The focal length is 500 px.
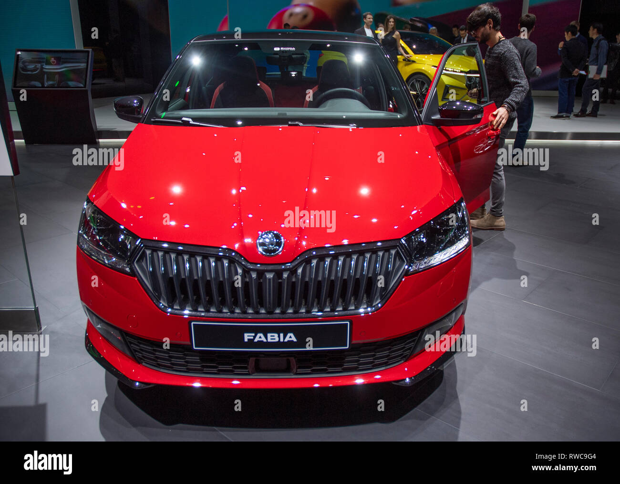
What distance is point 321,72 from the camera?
2.74 metres

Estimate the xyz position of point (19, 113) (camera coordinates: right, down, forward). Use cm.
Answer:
(-373, -165, 640)

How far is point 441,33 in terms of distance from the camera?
11125mm

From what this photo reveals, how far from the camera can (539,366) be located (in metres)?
2.16

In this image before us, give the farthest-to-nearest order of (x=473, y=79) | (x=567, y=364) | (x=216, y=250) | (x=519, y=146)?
(x=473, y=79) > (x=519, y=146) > (x=567, y=364) > (x=216, y=250)

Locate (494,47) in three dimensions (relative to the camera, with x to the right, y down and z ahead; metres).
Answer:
(1.27, -1.35, 3.44)

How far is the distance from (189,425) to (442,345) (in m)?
0.94

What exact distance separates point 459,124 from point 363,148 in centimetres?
72

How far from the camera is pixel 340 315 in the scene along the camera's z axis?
1.44 m

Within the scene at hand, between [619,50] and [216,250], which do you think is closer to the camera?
[216,250]

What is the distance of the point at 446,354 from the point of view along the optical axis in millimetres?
1686

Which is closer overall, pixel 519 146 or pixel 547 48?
pixel 519 146

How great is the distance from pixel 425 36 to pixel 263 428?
27.7 feet

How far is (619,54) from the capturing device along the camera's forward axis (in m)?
9.20

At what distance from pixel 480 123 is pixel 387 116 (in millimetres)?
897

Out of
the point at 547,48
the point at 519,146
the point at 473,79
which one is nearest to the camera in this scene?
the point at 519,146

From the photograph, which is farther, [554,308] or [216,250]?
[554,308]

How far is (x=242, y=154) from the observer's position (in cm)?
183

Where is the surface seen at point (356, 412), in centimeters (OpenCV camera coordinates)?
(17, 64, 186)

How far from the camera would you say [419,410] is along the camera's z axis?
1.89m

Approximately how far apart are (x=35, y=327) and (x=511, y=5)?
12158 mm

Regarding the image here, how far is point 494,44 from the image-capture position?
3.46 m
